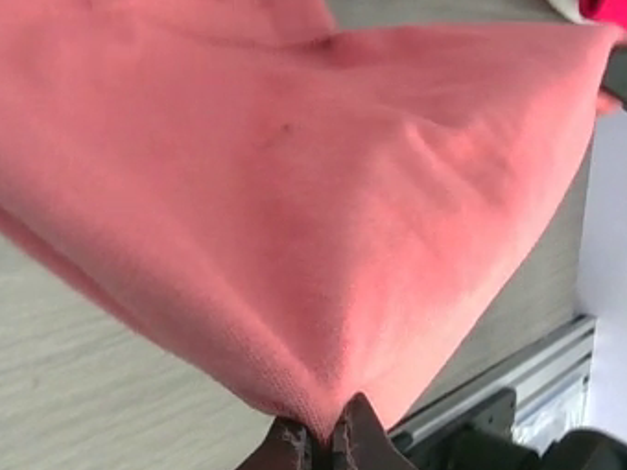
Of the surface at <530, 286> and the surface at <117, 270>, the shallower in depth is the surface at <117, 270>.
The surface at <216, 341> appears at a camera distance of 14 centimeters.
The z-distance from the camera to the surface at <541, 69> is 27 centimeters.
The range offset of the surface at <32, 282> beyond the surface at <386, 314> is 12 centimeters.
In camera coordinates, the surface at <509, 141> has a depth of 24 centimeters.
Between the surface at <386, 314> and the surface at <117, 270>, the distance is 6 centimeters.
